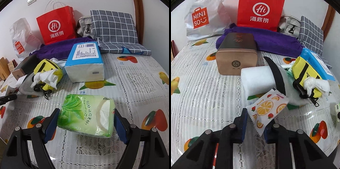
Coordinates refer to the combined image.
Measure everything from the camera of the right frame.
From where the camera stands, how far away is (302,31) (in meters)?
0.32

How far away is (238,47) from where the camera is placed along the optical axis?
0.14 m

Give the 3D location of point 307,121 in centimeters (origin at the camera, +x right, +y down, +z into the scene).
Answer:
(11.6, 8.0, 13.4)

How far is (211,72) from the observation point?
0.17 m

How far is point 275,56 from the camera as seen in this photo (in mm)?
258

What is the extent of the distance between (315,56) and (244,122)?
313mm

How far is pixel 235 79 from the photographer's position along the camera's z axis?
0.561 feet

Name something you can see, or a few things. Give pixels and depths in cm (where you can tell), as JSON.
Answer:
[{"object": "bronze tin box", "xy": [237, 57], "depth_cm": 14.1}, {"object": "purple towel", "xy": [272, 41]}, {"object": "black strap", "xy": [276, 75], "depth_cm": 14.4}, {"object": "red paper bag", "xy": [260, 14]}, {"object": "white foam block", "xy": [256, 80], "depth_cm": 13.3}, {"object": "white Miniso bag", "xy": [203, 22]}]

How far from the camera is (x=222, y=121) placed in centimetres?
11.2

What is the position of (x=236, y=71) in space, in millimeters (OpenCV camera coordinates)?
(-40, -29, 169)

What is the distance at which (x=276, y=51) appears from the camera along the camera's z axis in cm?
25.8

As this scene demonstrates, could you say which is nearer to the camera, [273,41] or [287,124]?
[287,124]

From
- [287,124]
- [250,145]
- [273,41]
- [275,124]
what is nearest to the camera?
[275,124]

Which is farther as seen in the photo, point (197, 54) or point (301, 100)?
point (197, 54)

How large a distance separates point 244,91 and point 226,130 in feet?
0.31

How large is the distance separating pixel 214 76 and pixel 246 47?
96mm

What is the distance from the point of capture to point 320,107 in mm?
162
